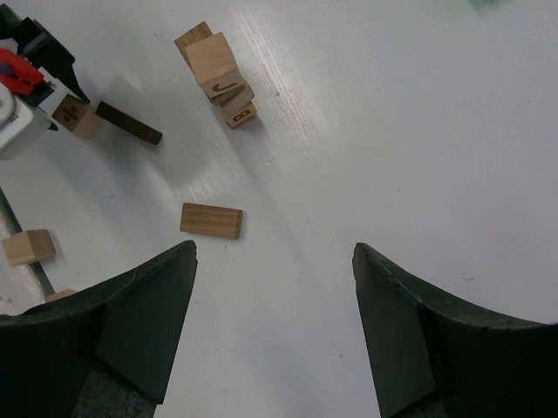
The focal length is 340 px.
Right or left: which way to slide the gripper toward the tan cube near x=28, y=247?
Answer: Left, I think.
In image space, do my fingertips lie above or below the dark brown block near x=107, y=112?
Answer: The fingertips appear below the dark brown block near x=107, y=112 in the photo.
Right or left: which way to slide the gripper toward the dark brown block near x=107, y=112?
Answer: Left, I think.
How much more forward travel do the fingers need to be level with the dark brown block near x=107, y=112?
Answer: 8.2 in from the fingertips.
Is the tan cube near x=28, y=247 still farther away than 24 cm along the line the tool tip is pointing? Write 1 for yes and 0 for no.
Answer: 0
